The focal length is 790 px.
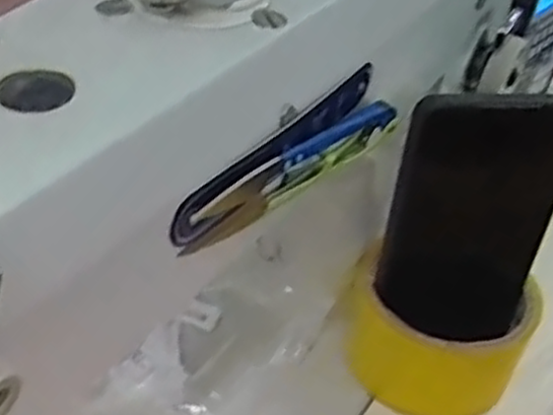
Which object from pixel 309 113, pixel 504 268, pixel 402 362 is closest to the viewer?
pixel 309 113

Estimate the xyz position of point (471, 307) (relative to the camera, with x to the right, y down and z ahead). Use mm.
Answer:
(117, 61, 479)

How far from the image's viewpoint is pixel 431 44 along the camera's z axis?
1.338ft

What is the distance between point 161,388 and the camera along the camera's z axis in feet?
1.317

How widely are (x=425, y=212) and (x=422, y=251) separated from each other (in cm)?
4.1

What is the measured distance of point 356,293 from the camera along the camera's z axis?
0.401 meters

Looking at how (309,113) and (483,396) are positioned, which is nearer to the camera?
(309,113)

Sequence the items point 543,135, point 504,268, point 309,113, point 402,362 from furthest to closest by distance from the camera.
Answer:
point 504,268, point 402,362, point 543,135, point 309,113

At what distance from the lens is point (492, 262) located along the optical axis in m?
0.439

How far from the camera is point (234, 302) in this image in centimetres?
43.3

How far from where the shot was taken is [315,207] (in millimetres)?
405

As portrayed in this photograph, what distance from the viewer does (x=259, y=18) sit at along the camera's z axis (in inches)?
10.02

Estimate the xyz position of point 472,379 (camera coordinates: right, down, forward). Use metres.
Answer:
(0.095, 0.084, 0.387)

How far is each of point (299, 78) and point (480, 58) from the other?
9.5 centimetres

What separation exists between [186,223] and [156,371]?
0.191 m

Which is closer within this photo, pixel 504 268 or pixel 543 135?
pixel 543 135

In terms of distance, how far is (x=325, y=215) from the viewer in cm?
40.8

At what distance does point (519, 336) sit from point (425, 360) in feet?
0.149

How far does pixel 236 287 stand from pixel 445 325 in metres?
0.148

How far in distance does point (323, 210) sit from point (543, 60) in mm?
183

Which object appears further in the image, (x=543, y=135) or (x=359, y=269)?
(x=359, y=269)

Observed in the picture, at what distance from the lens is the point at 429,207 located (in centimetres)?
41.1

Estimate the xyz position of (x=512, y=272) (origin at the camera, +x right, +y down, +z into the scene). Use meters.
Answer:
(0.130, 0.036, 0.441)
